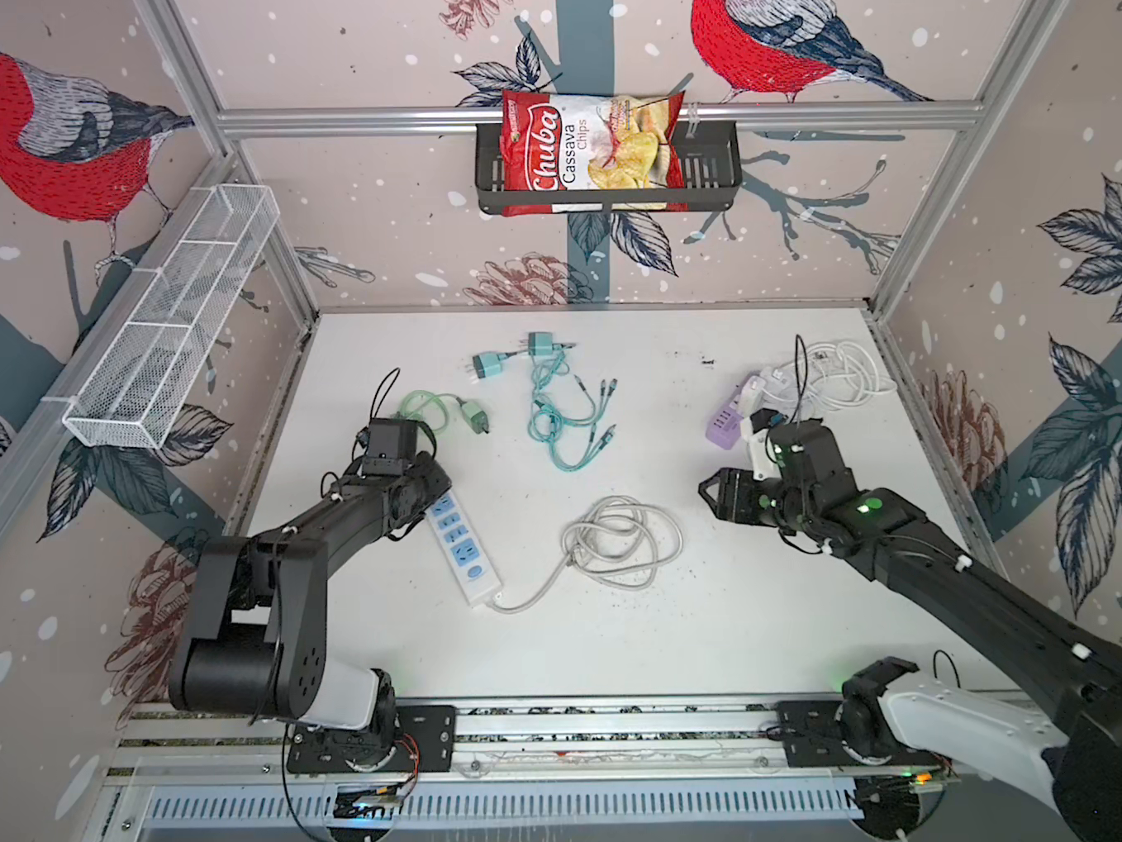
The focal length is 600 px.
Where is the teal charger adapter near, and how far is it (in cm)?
(486, 366), 111.7 cm
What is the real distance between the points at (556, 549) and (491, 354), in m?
0.401
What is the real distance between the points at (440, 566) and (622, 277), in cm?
66.9
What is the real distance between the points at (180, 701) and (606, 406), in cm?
75.6
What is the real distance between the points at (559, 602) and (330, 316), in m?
0.765
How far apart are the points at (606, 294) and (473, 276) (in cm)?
28.0
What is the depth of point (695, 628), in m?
0.838
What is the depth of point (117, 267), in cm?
77.9
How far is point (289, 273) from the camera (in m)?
1.185
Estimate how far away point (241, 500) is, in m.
1.026
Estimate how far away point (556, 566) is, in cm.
89.3
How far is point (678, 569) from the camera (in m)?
0.888
